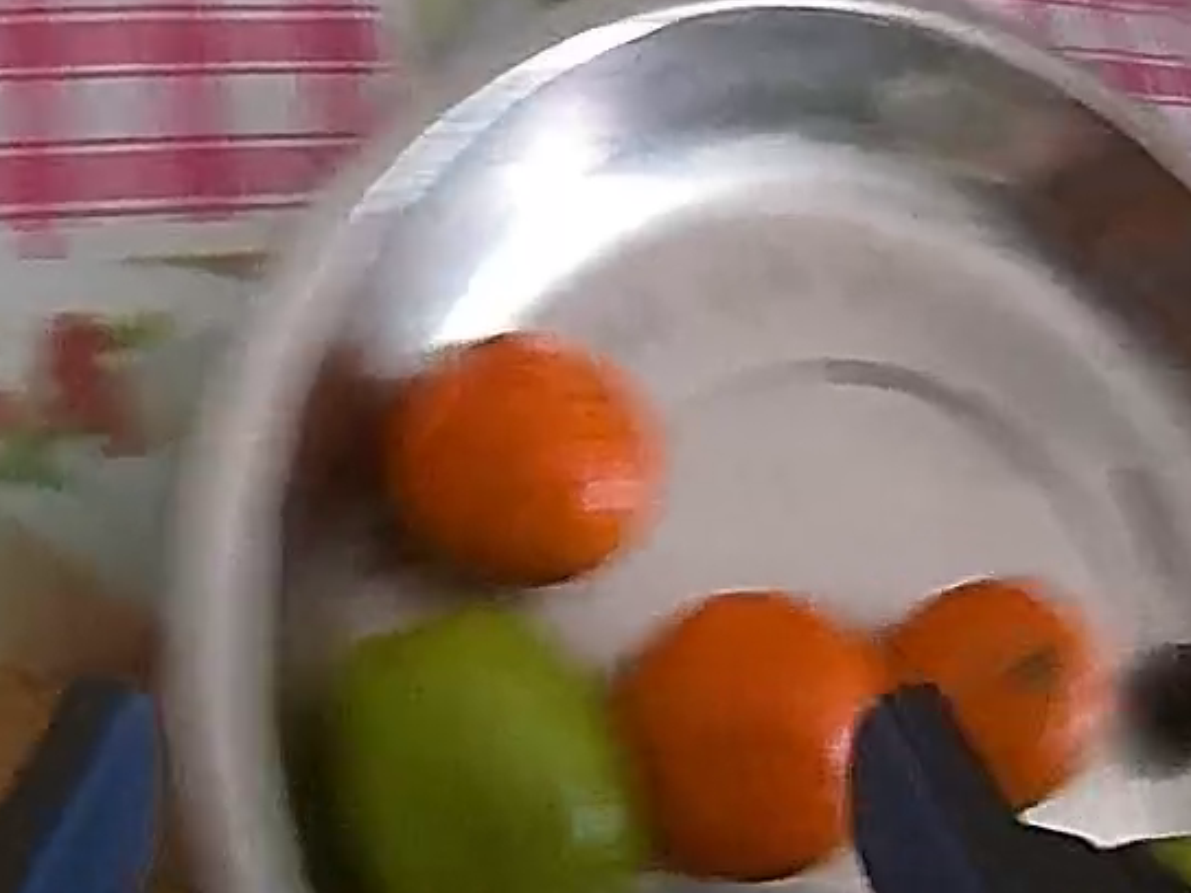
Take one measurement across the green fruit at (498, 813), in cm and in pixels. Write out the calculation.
Real size ≈ 3.6 cm
Edge pixels: (341, 848), (628, 786)
Apparent size = √((628 − 341)² + (848 − 786)²) = 294 px
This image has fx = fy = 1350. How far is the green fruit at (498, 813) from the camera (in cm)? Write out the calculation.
Distance = focal length × real size / apparent size = 1350 × 3.6 / 294 = 16.5 cm
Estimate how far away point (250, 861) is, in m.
0.14
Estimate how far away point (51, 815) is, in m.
0.09
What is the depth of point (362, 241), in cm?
17.4
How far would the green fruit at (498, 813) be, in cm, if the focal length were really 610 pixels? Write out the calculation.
Distance = focal length × real size / apparent size = 610 × 3.6 / 294 = 7.5 cm
